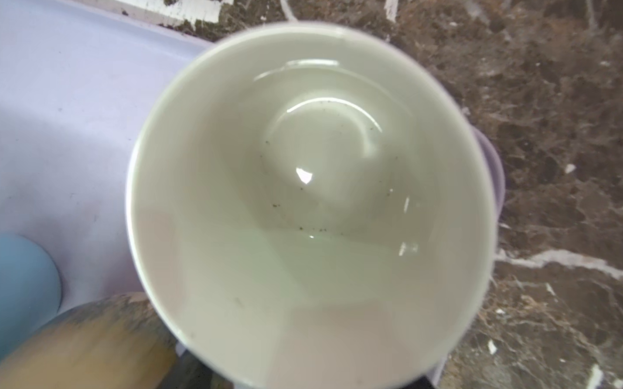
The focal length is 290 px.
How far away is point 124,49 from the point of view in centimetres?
14.6

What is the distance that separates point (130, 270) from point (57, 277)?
43 millimetres

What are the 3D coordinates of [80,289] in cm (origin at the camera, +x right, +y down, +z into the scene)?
(-13.6, 5.2, 16.6)

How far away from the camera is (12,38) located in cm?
14.3

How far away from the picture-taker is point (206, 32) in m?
0.149

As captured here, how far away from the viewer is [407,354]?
0.249 feet

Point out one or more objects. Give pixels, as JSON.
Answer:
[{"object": "lavender cup", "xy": [306, 201]}]

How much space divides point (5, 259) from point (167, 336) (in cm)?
10.2

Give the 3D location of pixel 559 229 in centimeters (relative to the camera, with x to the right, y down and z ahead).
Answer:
(13.2, 1.7, 16.8)

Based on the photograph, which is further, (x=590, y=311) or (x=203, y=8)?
(x=590, y=311)

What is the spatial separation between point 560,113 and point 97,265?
0.866 ft

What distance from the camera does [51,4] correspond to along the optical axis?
13.5 centimetres

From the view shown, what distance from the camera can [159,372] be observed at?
4.14 inches

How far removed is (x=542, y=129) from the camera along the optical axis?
160 mm

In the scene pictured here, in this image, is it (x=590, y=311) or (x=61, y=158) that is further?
(x=590, y=311)

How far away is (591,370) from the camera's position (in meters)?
0.181

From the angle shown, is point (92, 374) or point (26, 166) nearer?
point (92, 374)

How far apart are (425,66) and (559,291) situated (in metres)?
0.137
